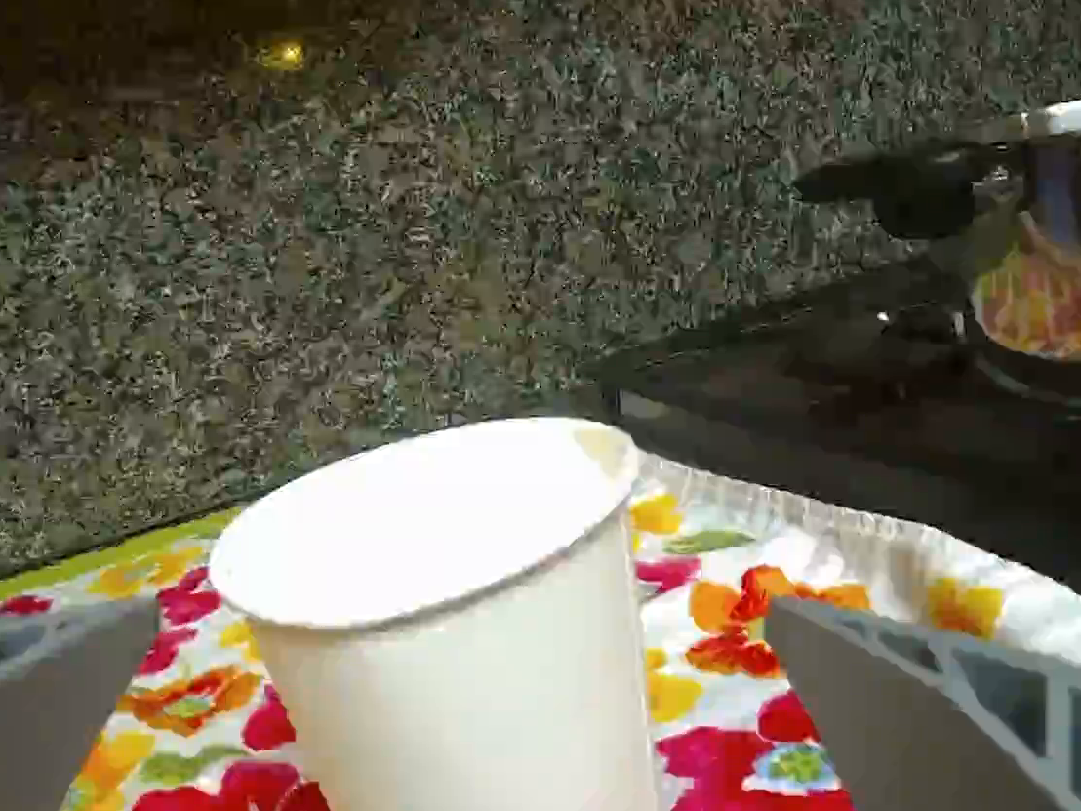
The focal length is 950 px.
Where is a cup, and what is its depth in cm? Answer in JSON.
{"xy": [460, 717], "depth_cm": 14.8}
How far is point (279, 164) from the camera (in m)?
0.638
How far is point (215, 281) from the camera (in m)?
0.632
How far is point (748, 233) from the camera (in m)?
0.759
